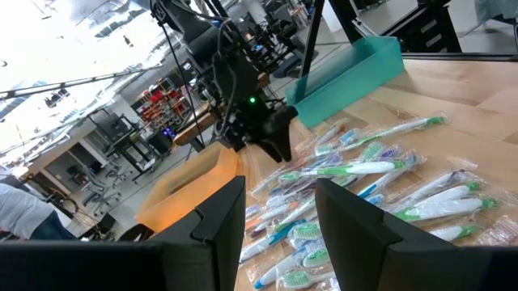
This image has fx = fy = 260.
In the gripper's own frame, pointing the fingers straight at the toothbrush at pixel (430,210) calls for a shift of 0.151 m to the right and 0.085 m down.
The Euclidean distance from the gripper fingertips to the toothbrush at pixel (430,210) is 0.209 m.
